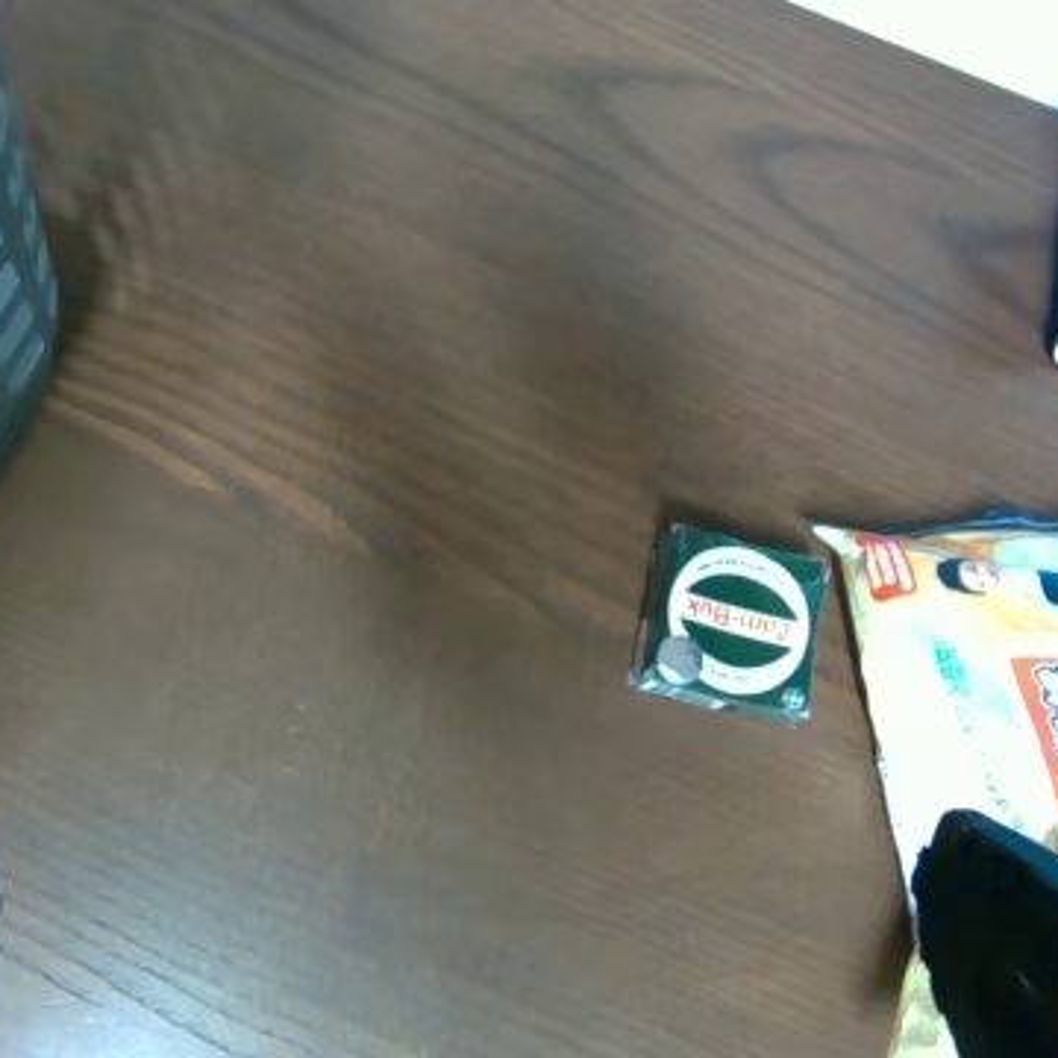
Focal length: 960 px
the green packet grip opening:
63 millimeters
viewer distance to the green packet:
358 millimeters
